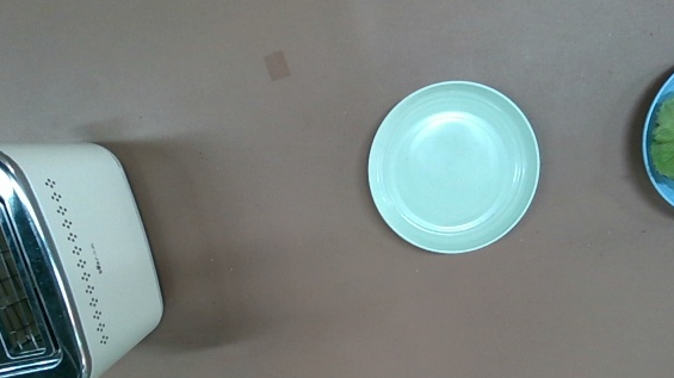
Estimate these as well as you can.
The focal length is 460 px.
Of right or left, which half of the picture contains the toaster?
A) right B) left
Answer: B)
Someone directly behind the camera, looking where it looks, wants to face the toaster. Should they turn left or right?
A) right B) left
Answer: B)
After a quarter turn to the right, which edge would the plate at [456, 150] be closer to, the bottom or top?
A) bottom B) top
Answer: A)
